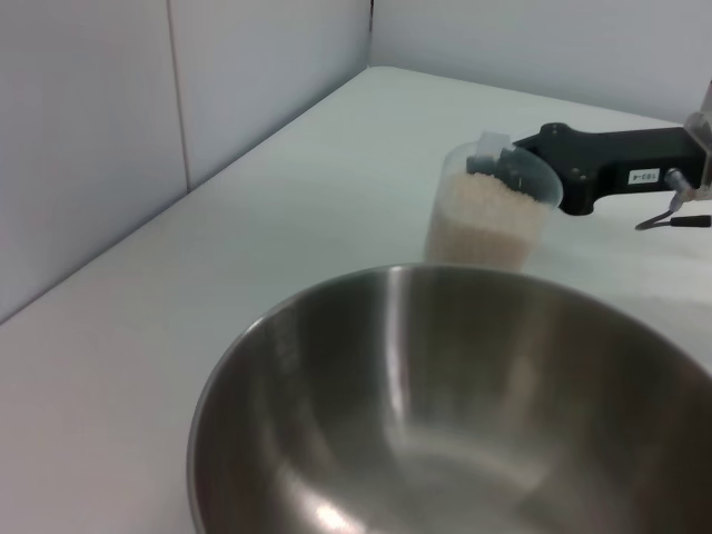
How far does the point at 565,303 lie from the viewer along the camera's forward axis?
1.114ft

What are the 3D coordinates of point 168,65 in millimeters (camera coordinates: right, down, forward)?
(-133, -152, 506)

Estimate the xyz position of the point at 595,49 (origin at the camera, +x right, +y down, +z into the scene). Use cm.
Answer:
(26.5, -23.7, 73.4)

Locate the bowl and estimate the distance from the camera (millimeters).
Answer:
(445, 424), 364 millimeters

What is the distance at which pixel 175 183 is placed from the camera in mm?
558

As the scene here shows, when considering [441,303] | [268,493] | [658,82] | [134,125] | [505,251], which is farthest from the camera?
[658,82]

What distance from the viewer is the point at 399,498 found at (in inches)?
13.27

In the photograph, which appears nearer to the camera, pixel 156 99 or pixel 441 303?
pixel 441 303

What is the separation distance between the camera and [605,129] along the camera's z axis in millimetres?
701

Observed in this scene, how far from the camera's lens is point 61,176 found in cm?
44.3

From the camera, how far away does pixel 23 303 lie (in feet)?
1.469

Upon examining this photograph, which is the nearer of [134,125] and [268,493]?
[268,493]

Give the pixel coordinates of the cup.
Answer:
(487, 221)

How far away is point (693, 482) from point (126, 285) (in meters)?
0.357

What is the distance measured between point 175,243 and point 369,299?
224 mm

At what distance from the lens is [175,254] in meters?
0.501

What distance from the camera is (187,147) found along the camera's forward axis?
21.93 inches

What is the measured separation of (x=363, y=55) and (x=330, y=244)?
1.326 ft
